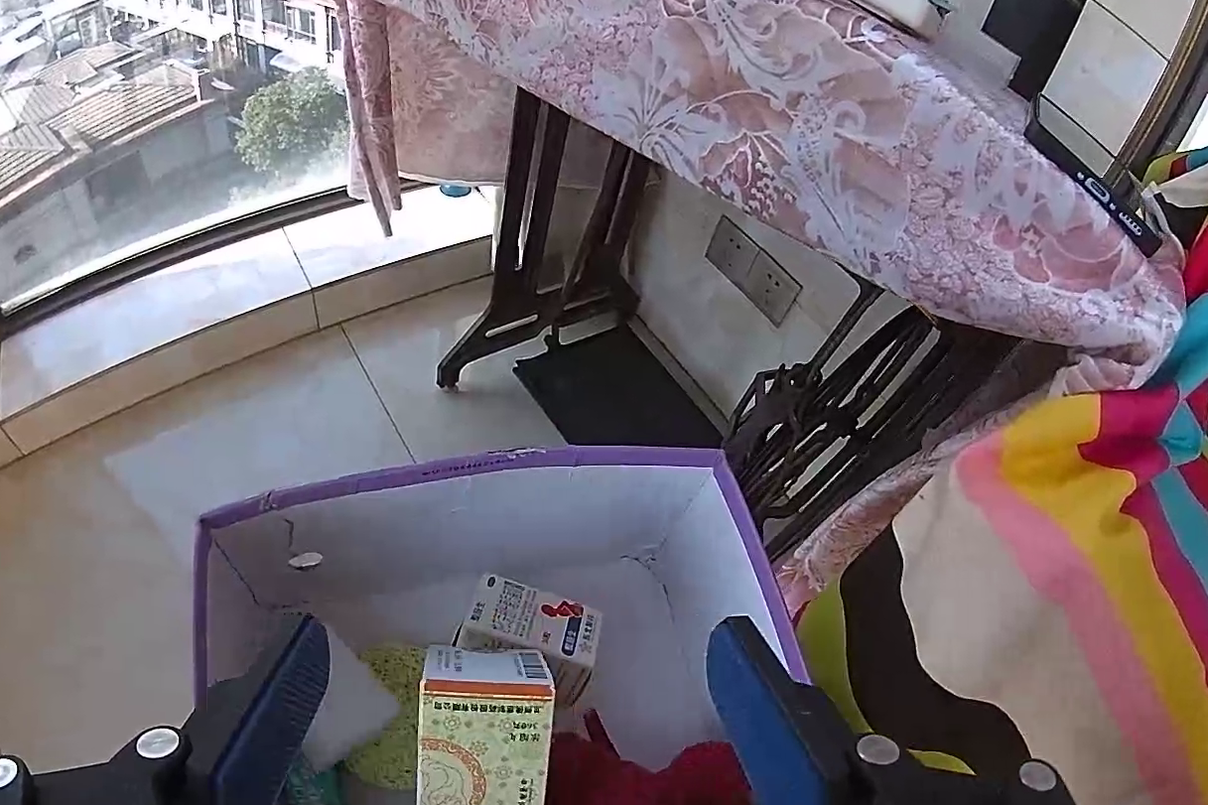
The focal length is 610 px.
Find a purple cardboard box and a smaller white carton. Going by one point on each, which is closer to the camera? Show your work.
Purple cardboard box: pixel (462, 469), depth ≈ 26.2 cm
Smaller white carton: pixel (536, 623), depth ≈ 29.8 cm
Depths: 26.2 < 29.8
Closer: purple cardboard box
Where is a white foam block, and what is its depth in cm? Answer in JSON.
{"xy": [357, 698], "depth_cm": 27.1}
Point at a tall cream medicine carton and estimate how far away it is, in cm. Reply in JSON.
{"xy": [483, 767], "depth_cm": 22.9}
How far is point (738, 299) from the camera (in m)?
0.876
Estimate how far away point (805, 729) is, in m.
0.076
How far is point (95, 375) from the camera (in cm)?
79.9
